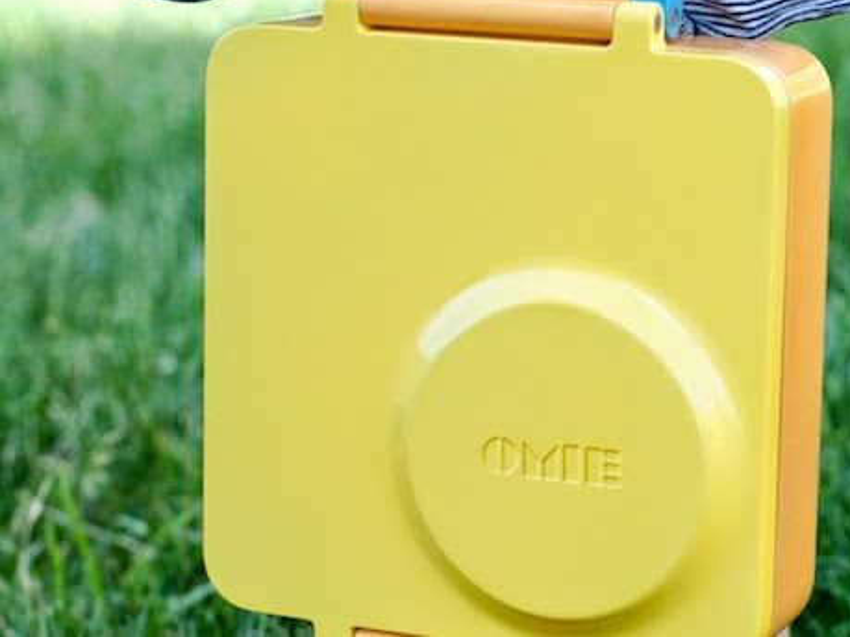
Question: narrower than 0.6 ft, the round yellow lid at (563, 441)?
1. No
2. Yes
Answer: 2. Yes

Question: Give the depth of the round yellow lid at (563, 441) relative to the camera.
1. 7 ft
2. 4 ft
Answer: 2. 4 ft

